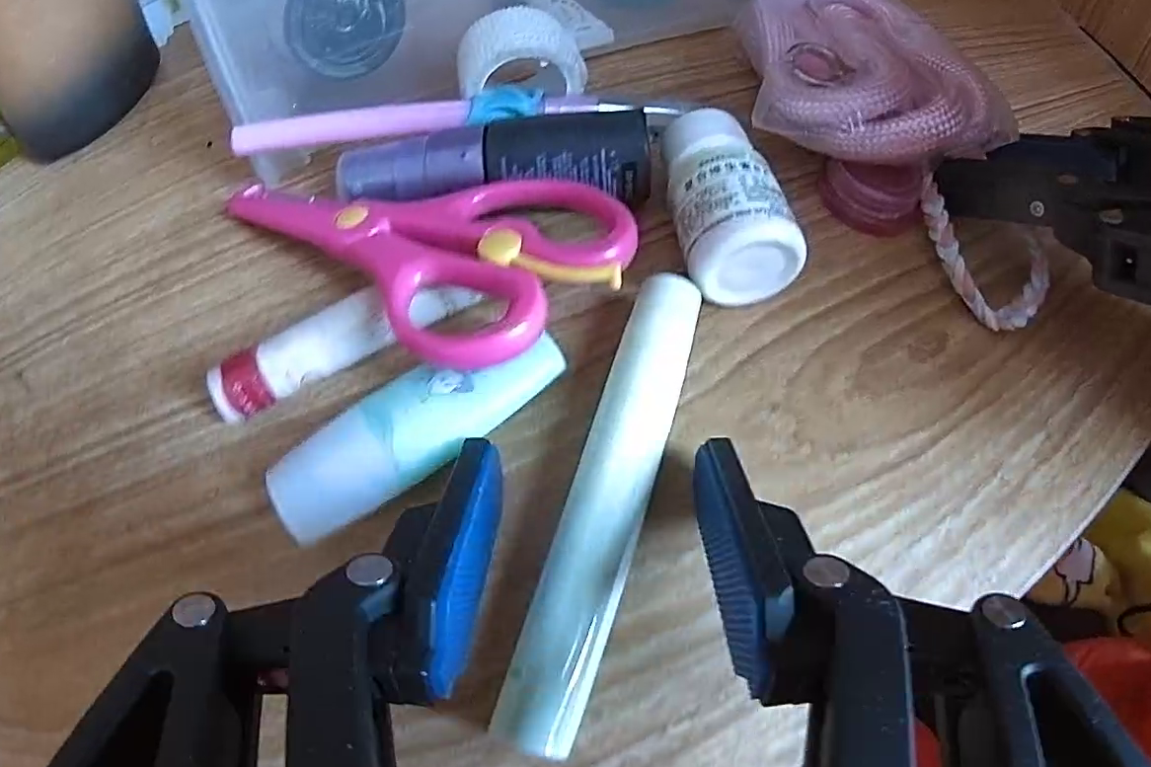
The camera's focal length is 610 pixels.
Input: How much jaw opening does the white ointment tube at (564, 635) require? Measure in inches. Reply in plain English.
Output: In reality, the white ointment tube at (564, 635) is 0.6in wide.
